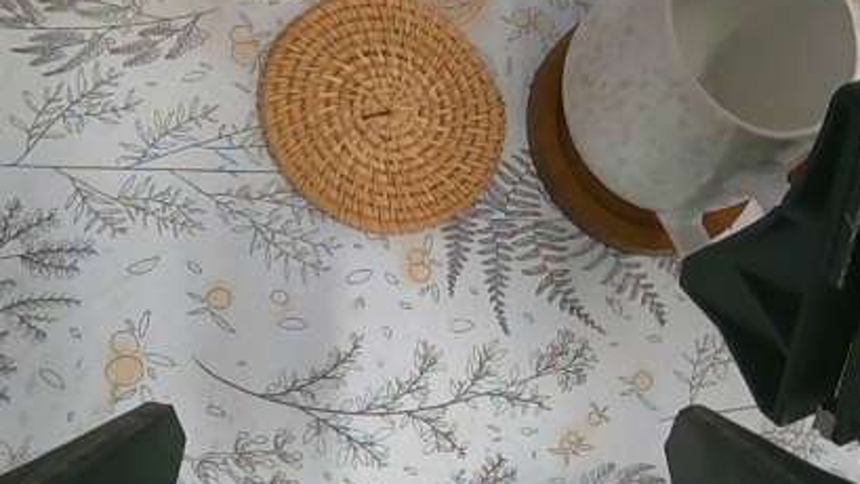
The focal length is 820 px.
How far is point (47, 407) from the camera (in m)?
0.284
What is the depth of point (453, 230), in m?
0.332
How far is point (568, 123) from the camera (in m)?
0.308
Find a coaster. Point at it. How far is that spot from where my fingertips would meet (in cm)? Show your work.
Where the fingertips would meet: at (421, 423), depth ≈ 14.9 cm
Coaster: at (383, 118), depth ≈ 32.4 cm
Forward = object depth - fingertip depth = 32.4 - 14.9 = 17.5 cm
Right of the fingertips ≈ -2.0 cm
Down from the fingertips ≈ -9.9 cm
Distance = √(forward² + right² + down²) = √(17.5² + (-2.0)² + (-9.9)²) = 20.2 cm
